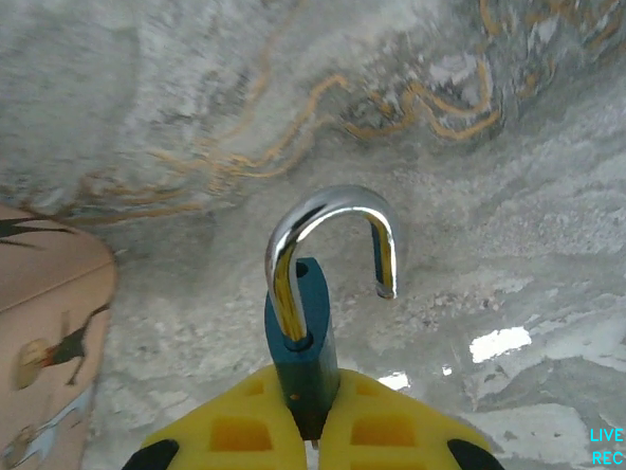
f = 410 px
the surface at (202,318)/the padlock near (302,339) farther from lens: surface at (202,318)
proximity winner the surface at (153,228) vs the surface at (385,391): surface at (385,391)
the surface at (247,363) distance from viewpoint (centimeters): 12.7
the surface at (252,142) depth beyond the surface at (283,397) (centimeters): 3.7
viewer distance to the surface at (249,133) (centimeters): 11.3
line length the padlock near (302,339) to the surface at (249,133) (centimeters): 6.5
